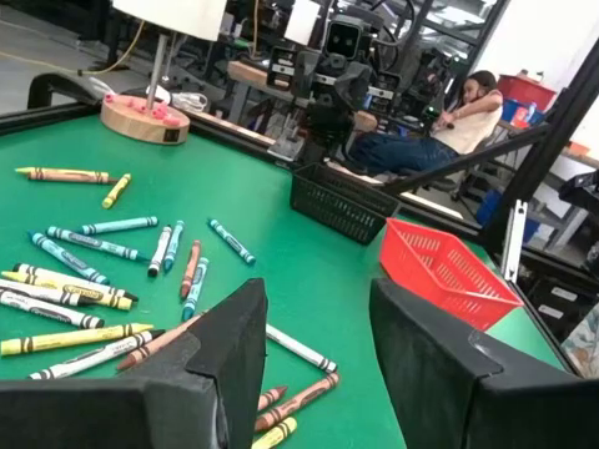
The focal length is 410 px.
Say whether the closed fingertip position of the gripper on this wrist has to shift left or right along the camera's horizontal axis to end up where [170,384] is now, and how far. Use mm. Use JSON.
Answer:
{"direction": "left", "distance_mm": 18}

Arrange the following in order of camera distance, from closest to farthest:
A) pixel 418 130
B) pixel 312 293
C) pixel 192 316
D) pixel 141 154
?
pixel 192 316, pixel 312 293, pixel 141 154, pixel 418 130

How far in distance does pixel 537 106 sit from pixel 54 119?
172.71 inches

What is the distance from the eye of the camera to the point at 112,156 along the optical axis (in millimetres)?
521

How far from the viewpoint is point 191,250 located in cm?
39.0

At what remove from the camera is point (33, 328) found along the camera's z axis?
0.820 feet

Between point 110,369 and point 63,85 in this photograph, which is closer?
point 110,369

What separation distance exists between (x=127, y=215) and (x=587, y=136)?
386.7 cm

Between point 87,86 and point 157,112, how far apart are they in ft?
0.387

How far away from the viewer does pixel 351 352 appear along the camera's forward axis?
353mm

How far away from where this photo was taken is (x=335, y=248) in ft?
1.749

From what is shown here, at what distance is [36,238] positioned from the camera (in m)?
0.320

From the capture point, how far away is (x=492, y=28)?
3.930m

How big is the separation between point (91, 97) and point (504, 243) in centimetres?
75.1

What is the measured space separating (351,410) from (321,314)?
11.0cm

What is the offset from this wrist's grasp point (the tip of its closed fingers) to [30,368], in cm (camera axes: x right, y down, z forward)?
(-16.2, 6.4, 11.6)

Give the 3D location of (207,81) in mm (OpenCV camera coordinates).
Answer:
(-786, -1220, 3421)

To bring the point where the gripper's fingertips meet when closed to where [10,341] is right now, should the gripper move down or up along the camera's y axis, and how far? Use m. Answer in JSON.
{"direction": "down", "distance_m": 0.049}

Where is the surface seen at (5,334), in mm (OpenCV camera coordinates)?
(-181, 68, 238)

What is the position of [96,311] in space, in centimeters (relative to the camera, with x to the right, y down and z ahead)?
(-14.7, 6.3, 28.4)

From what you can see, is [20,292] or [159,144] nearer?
[20,292]

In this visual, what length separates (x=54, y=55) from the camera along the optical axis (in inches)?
120.71

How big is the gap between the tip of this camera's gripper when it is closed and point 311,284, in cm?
32.2

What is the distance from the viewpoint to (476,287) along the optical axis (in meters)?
0.512

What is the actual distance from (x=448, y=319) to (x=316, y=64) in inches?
20.55

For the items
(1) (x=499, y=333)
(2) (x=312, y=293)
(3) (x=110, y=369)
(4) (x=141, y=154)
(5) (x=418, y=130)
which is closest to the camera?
(3) (x=110, y=369)

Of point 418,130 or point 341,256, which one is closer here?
point 341,256
